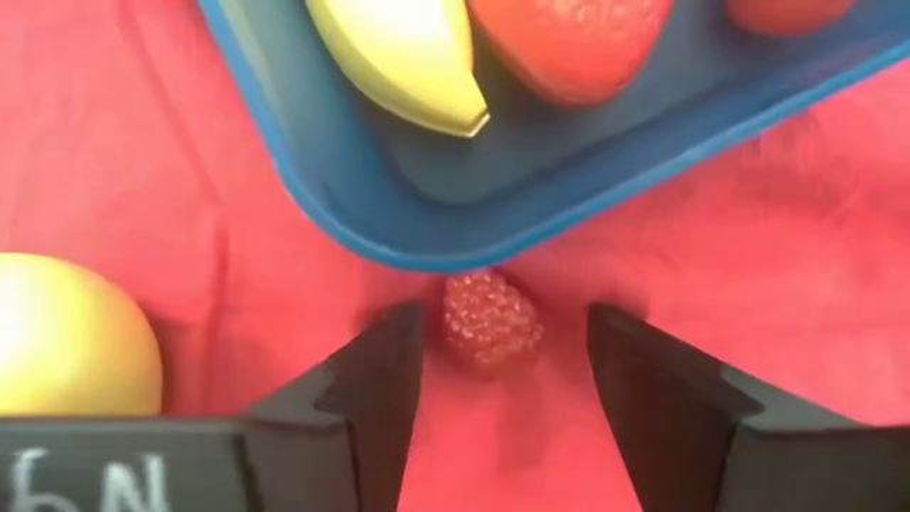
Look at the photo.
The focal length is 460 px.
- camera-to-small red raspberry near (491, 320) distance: 11 cm.
